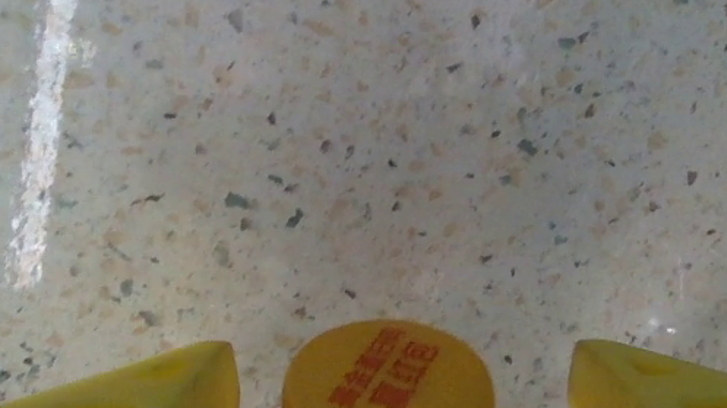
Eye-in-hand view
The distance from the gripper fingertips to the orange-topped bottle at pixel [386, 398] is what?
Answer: 1.6 cm.
